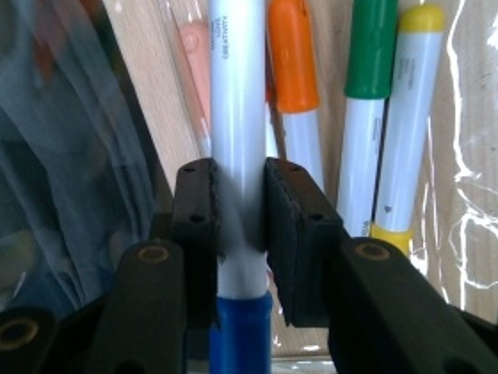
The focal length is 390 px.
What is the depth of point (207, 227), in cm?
7.5
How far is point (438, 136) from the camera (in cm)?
16.3
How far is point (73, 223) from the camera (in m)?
0.23
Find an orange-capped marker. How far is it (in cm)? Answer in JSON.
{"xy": [290, 41], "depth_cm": 14.7}
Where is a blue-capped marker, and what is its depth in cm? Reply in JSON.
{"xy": [240, 339], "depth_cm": 10.1}
